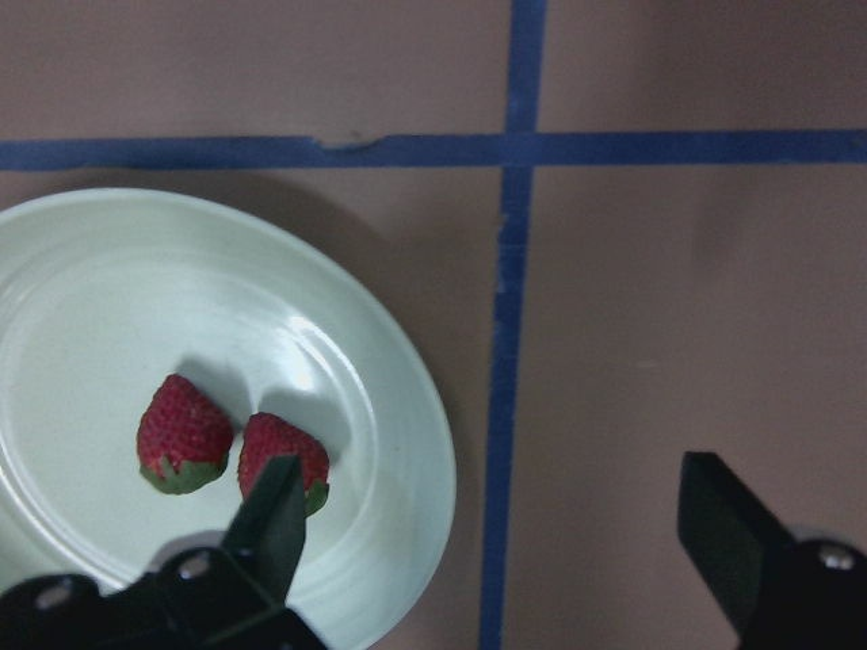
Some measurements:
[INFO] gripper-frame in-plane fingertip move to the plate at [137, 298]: left: 118 mm, up: 34 mm
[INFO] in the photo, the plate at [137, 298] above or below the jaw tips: above
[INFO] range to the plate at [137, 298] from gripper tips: 138 mm
